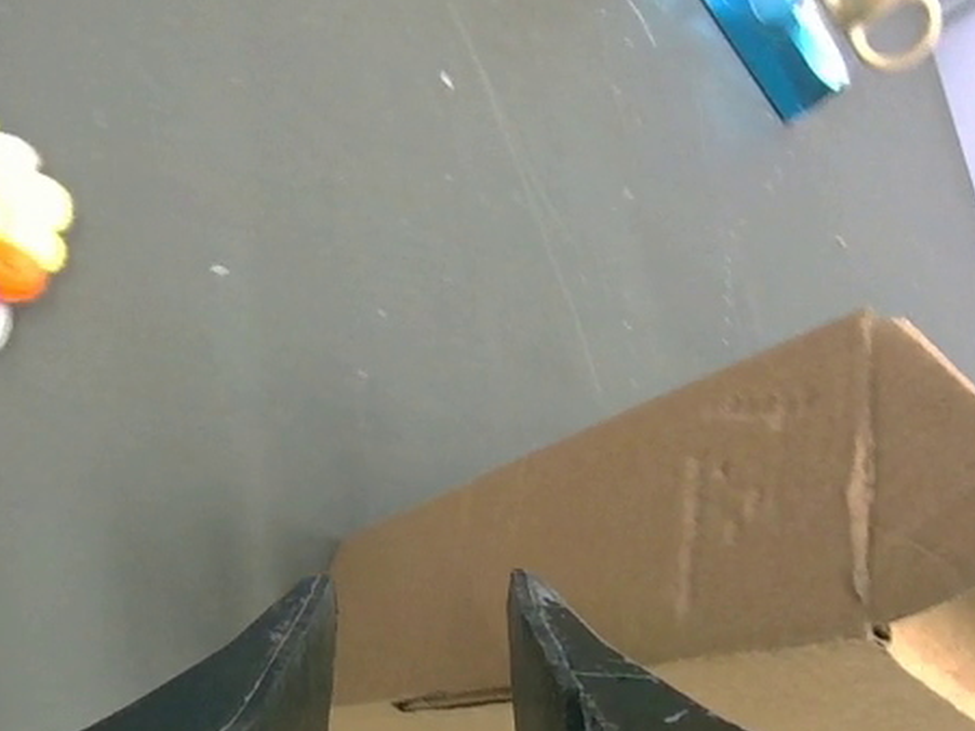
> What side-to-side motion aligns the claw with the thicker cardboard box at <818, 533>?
Right 0.059 metres
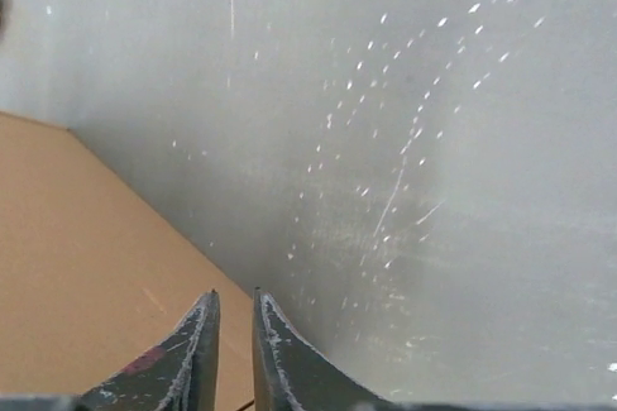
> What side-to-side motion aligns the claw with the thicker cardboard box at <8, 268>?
Left 0.089 metres
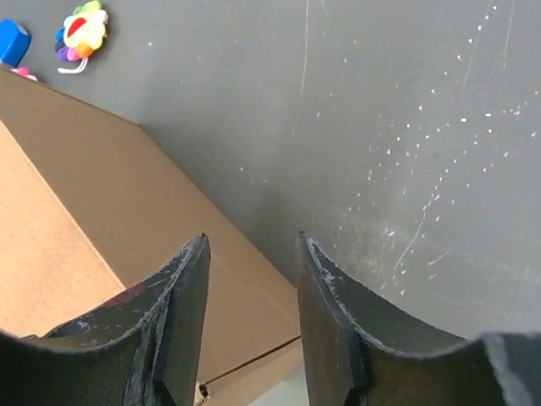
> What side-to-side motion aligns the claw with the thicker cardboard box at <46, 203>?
Left 0.097 metres
